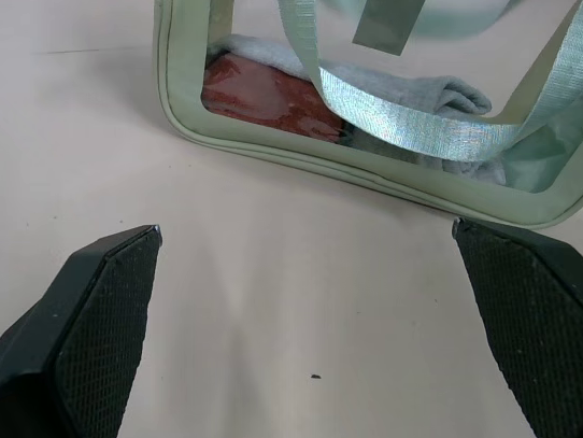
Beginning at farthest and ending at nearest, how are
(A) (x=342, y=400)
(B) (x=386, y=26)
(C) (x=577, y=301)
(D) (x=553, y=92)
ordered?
1. (B) (x=386, y=26)
2. (D) (x=553, y=92)
3. (A) (x=342, y=400)
4. (C) (x=577, y=301)

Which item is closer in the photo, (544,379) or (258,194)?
(544,379)

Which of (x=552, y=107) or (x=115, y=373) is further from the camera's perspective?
(x=552, y=107)

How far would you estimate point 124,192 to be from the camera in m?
0.21

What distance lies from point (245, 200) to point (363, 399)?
0.380 feet

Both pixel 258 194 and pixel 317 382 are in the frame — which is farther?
pixel 258 194

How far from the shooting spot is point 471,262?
0.315 ft

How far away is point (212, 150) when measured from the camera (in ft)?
0.84

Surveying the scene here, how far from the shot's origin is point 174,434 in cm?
13.5

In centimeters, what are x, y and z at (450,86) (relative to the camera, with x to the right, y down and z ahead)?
(9.6, -8.1, 25.9)

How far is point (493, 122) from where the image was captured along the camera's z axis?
0.23 meters

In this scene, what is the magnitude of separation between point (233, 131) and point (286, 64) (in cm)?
5.0

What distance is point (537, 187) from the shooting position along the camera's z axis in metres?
0.24

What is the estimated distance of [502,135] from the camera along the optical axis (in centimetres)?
22.2

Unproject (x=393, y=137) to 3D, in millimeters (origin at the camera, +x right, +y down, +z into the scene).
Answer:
(53, -43, 224)

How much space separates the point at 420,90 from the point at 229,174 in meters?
0.12

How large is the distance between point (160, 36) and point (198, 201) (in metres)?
0.09

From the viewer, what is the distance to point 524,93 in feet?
0.72

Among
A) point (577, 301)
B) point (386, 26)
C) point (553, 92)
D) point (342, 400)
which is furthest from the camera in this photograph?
point (386, 26)

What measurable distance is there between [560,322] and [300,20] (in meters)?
0.18

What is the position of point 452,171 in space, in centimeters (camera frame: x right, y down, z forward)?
(9.2, -2.7, 24.6)

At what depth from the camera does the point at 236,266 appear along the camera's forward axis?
0.19 m

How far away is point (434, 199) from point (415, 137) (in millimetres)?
48
